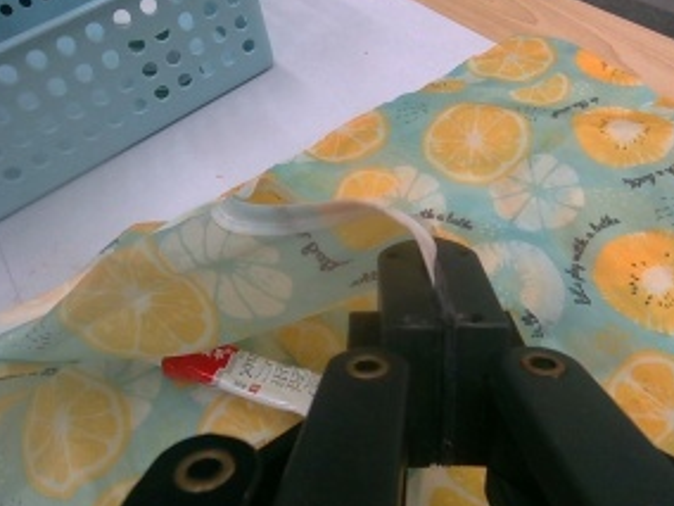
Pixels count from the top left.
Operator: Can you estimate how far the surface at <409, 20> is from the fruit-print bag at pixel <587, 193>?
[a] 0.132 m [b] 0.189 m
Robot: [b] 0.189 m
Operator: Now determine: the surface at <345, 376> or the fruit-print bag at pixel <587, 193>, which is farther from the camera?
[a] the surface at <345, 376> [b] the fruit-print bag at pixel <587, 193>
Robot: [b] the fruit-print bag at pixel <587, 193>
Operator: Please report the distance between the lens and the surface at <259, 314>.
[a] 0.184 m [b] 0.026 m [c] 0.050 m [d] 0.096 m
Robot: [a] 0.184 m
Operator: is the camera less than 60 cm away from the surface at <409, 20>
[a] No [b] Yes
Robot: [b] Yes
